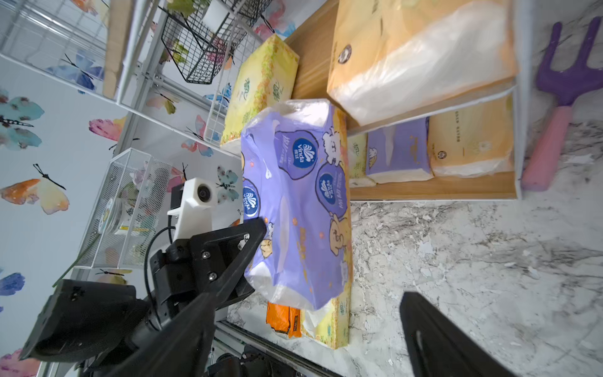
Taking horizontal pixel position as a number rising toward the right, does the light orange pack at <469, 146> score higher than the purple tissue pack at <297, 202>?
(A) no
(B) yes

B

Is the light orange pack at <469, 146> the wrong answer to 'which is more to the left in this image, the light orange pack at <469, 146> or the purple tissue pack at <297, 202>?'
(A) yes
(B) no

A

